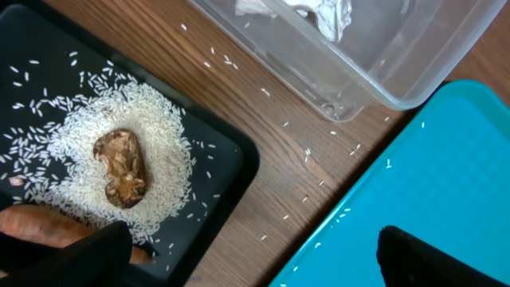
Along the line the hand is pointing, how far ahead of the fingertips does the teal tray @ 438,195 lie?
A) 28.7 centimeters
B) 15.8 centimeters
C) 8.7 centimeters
B
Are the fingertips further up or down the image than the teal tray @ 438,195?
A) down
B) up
A
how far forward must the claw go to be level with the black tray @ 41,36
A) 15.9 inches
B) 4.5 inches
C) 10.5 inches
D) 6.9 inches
D
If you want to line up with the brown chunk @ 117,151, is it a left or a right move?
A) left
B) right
A
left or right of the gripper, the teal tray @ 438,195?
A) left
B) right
B
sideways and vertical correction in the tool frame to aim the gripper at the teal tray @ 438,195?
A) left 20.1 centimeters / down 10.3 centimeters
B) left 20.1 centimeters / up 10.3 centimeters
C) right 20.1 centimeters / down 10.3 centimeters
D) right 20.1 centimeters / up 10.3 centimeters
C
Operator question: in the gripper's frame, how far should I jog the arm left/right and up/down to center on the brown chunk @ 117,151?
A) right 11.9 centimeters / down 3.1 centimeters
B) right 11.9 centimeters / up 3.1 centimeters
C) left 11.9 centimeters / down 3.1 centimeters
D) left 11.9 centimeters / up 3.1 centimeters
C
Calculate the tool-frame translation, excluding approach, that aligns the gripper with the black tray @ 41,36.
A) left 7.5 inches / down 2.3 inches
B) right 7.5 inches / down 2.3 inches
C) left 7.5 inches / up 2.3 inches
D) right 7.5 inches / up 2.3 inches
C
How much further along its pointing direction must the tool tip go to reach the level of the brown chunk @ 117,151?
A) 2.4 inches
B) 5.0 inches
B
